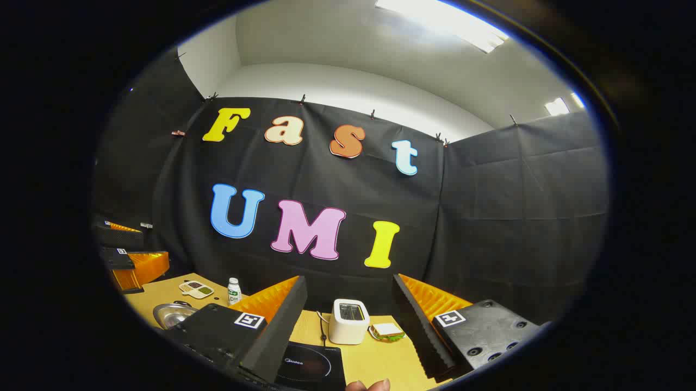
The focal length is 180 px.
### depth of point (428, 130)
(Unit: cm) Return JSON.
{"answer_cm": 139.8}

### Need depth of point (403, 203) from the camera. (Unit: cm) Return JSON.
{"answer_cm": 111.4}

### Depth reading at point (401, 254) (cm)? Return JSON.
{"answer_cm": 103.5}

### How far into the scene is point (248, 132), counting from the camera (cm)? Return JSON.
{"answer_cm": 96.9}

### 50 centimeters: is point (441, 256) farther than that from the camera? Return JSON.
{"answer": true}

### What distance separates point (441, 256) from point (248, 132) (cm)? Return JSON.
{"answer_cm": 159.0}

